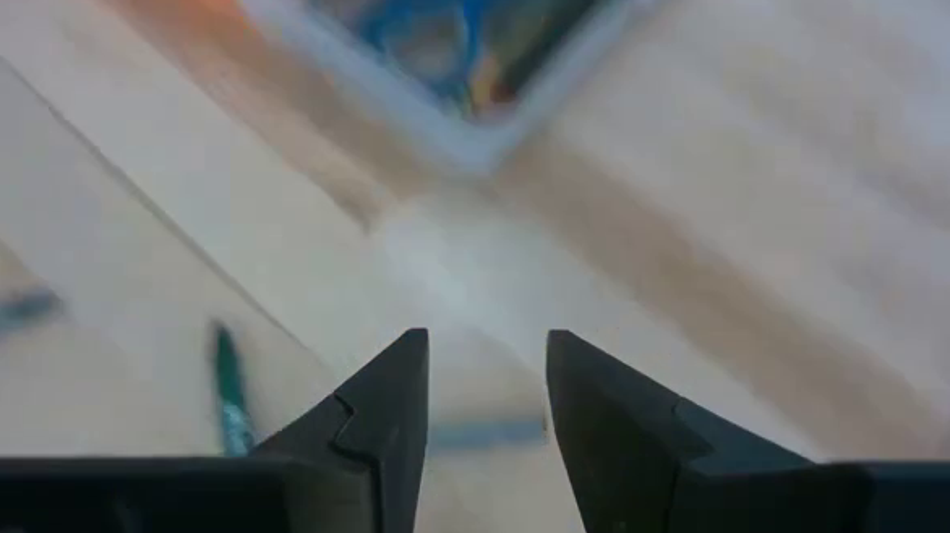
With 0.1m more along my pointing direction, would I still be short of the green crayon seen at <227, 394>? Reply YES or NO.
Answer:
NO
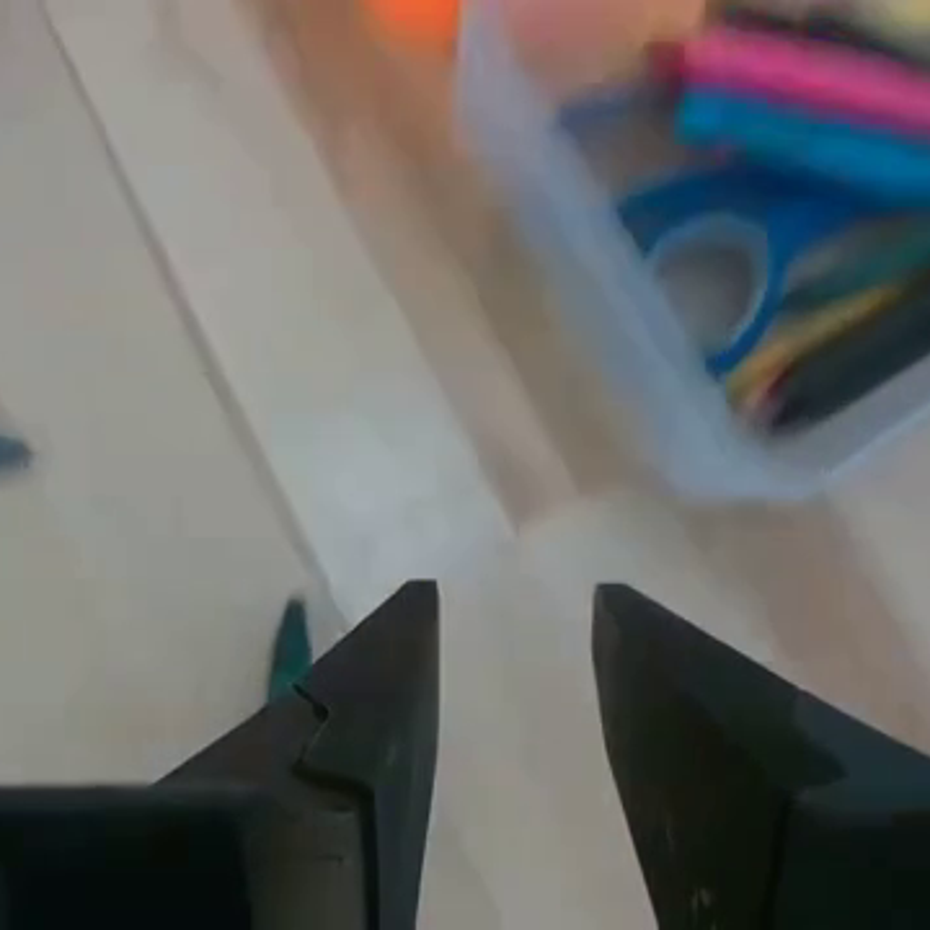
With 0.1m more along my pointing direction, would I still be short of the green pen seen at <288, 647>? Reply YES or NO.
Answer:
NO
